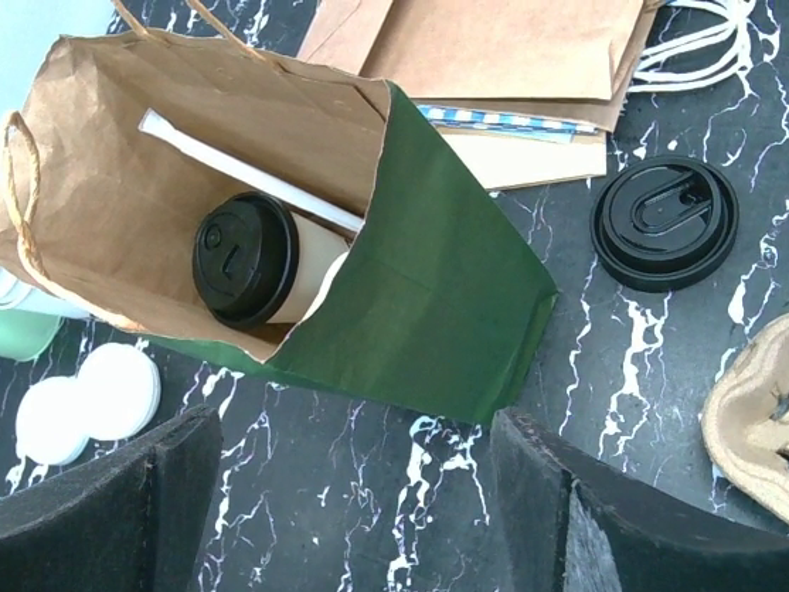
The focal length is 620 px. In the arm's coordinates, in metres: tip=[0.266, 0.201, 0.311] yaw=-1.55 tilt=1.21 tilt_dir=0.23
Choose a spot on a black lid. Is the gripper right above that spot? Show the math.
Black lid: at (663, 225)
Going straight down, the gripper lands at: (584, 485)
Error right in the picture ≈ 0.071 m
Error up in the picture ≈ 0.155 m
Picture right, in the arm's axes = (cos(yaw), sin(yaw)) = (cos(-1.55), sin(-1.55)) = (0.021, -1.000)
Picture up, in the arm's axes = (-sin(yaw), cos(yaw)) = (1.000, 0.021)
Move = error right × picture right + error up × picture up = 0.071 × (0.021, -1.000) + 0.155 × (1.000, 0.021) = (0.156, -0.068) m
Goal = tip + move = (0.266, 0.201) + (0.156, -0.068) = (0.422, 0.133) m
Distance to move = √(0.156² + (-0.068)²) = 0.170 m
Lined up (within 0.02 m)? 0.170 ≥ 0.02, so no
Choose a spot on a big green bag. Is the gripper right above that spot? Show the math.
Big green bag: at (418, 339)
Going straight down, the gripper lands at: (584, 485)
Error right in the picture ≈ -0.037 m
Error up in the picture ≈ 0.059 m
Picture right, in the arm's axes = (cos(yaw), sin(yaw)) = (cos(-1.55), sin(-1.55)) = (0.021, -1.000)
Picture up, in the arm's axes = (-sin(yaw), cos(yaw)) = (1.000, 0.021)
Move = error right × picture right + error up × picture up = -0.037 × (0.021, -1.000) + 0.059 × (1.000, 0.021) = (0.058, 0.038) m
Goal = tip + move = (0.266, 0.201) + (0.058, 0.038) = (0.324, 0.239) m
Distance to move = √(0.058² + 0.038²) = 0.069 m
Lined up (within 0.02 m)? 0.069 ≥ 0.02, so no
